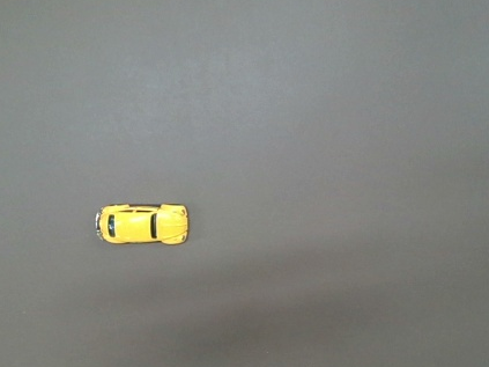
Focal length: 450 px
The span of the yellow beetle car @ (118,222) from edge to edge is 44 millimeters.
